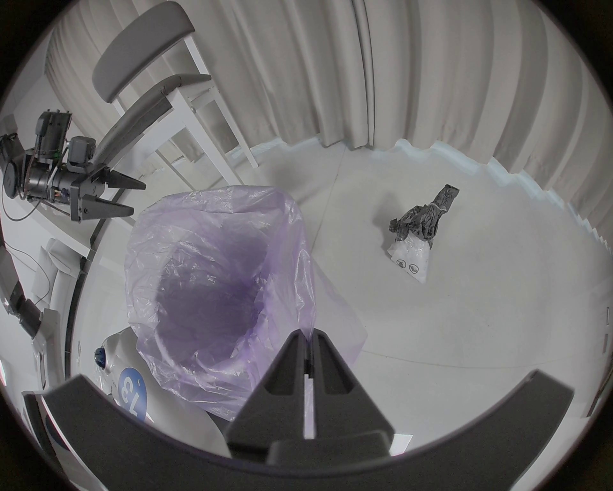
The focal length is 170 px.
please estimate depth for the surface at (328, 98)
~461 millimetres

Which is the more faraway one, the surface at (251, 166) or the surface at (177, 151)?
the surface at (177, 151)

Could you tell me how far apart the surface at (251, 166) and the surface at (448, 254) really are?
~832 millimetres

